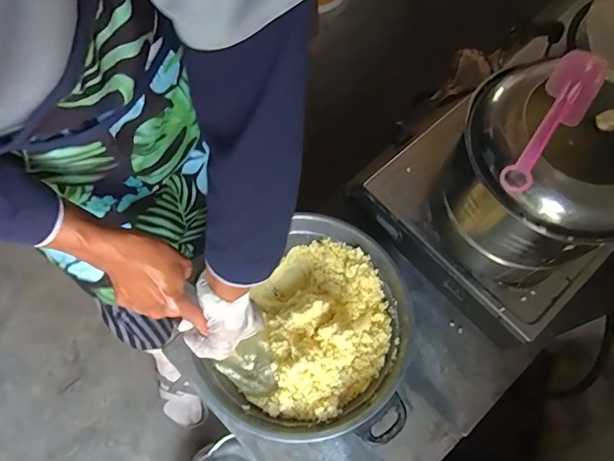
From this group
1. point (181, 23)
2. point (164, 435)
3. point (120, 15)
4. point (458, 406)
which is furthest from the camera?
point (164, 435)

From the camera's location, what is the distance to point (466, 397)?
26.01 inches

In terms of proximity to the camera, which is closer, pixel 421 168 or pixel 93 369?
pixel 421 168

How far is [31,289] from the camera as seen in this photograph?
1186 millimetres

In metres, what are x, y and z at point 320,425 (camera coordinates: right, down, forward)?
(0.018, 0.255, 0.556)

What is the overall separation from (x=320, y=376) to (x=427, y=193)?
1.020 ft

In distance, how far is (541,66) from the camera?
494 millimetres

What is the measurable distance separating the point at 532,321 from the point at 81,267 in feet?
2.067

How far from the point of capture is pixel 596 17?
0.779 meters

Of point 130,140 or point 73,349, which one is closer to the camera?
point 130,140

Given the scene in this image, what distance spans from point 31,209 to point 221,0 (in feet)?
0.820

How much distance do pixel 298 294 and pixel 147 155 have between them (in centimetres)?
29.7

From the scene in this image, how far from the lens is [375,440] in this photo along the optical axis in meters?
0.544

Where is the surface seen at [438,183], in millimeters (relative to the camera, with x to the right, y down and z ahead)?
(199, -68, 660)

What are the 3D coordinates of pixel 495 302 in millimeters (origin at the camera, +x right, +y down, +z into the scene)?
(265, 102, 600)

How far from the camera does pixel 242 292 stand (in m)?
0.477

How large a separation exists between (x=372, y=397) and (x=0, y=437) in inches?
36.94

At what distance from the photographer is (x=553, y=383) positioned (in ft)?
3.117

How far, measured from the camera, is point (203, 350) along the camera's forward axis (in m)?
0.538

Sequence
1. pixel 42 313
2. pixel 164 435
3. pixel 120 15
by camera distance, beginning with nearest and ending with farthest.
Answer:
pixel 120 15 → pixel 164 435 → pixel 42 313

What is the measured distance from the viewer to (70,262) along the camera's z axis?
2.014 ft

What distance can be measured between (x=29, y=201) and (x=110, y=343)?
0.864m

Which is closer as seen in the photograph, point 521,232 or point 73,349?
point 521,232
